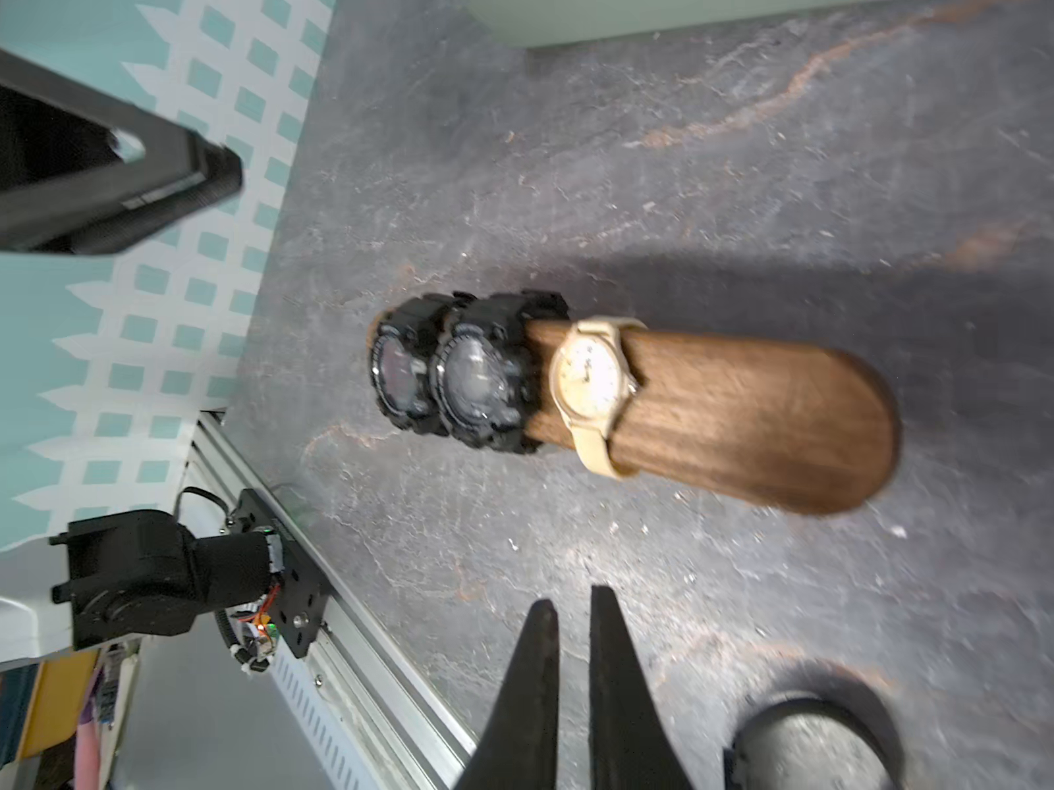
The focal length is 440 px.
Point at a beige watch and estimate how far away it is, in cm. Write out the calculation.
Position in the image: (589, 380)
Edge pixels: (584, 465), (599, 316)
Size in pixels = sqrt((599 - 584)^2 + (465 - 316)^2) = 150 px
Actual size ≈ 5.7 cm
Depth = focal length * actual size / size in pixels = 440 * 5.7 / 150 = 16.7 cm
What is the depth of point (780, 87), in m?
0.233
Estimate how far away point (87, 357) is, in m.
0.535
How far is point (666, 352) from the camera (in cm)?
15.7
